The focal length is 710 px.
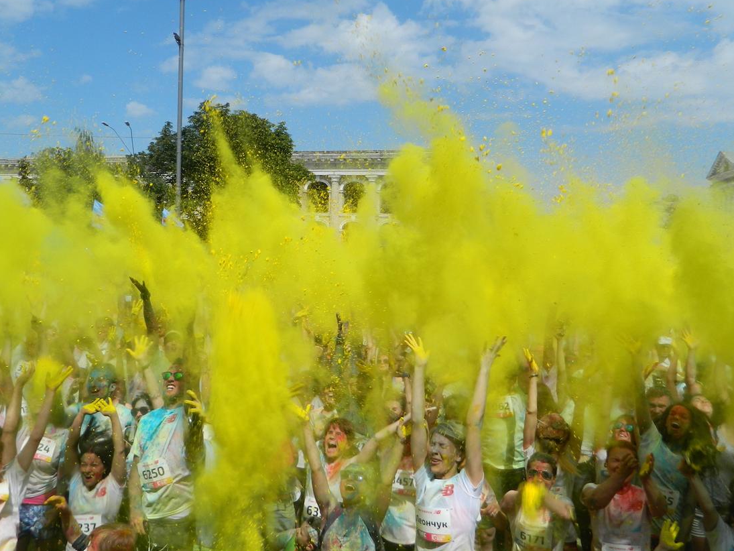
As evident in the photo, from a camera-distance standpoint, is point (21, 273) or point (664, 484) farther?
point (21, 273)

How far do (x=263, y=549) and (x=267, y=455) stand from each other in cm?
44

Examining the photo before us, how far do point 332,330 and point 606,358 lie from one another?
4197mm

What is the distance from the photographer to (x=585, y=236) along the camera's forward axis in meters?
5.58

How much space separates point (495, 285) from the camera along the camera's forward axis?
17.0ft

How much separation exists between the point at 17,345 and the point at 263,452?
325 cm

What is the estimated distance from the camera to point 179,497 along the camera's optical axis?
12.7 ft

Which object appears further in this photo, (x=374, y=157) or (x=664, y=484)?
(x=374, y=157)

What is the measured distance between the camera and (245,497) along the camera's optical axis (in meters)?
3.49

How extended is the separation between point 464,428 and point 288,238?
577 cm

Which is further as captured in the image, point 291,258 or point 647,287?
point 291,258

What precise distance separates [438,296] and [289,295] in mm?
3341

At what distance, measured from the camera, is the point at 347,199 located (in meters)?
12.0

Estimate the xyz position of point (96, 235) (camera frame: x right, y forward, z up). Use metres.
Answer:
(-3.63, 9.40, 0.53)

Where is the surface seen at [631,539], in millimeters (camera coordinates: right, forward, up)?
(1210, 3324, -1210)

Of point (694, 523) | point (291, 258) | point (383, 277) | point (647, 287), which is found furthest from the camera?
point (291, 258)

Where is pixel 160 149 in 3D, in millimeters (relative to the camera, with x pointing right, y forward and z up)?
(-6164, 21000, 3754)

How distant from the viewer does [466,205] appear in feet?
18.0

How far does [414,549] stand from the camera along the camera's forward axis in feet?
11.7

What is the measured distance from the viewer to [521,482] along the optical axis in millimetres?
3701

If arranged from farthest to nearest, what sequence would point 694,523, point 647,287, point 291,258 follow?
point 291,258 > point 647,287 > point 694,523

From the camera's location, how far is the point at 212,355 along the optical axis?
13.1ft

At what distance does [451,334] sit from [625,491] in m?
1.97
